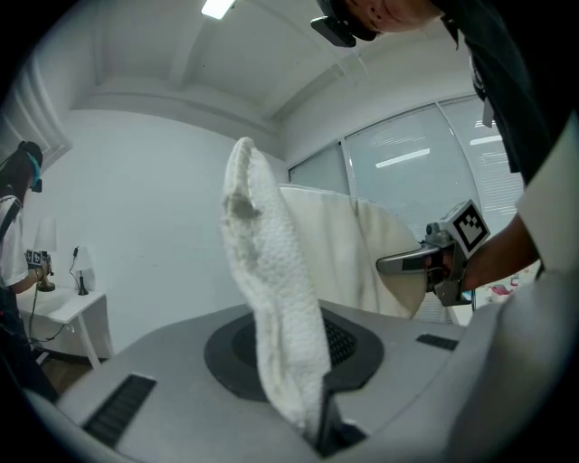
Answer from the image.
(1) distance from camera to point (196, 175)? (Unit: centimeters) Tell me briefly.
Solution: In camera coordinates, point (196, 175) has a depth of 120.8 cm.
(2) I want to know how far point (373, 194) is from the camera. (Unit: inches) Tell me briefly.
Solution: The z-distance from the camera to point (373, 194) is 47.4 in.
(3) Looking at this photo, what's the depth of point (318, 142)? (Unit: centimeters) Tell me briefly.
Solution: The range from the camera to point (318, 142) is 164.6 cm.
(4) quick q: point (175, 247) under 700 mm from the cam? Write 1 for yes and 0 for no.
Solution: 0
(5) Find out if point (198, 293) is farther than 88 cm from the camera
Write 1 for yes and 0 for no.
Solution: 1
